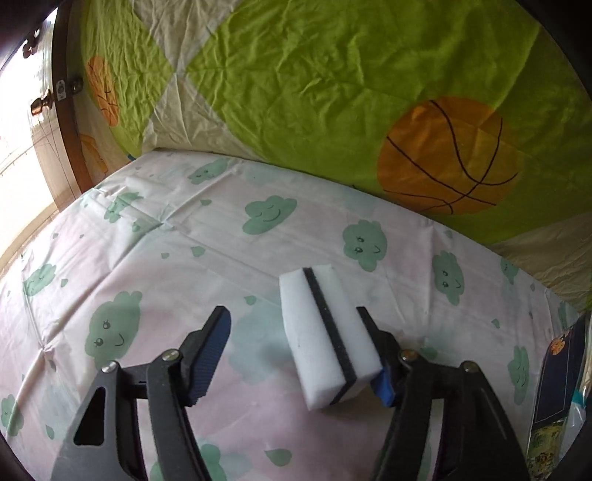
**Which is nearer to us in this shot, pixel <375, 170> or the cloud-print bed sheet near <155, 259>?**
cloud-print bed sheet near <155, 259>

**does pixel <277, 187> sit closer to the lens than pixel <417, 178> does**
no

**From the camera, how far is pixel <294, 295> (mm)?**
96

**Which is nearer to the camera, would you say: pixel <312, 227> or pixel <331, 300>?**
pixel <331, 300>

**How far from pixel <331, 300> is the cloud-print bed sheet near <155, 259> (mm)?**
149

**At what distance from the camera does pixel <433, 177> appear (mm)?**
179

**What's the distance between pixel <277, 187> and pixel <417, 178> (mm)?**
152

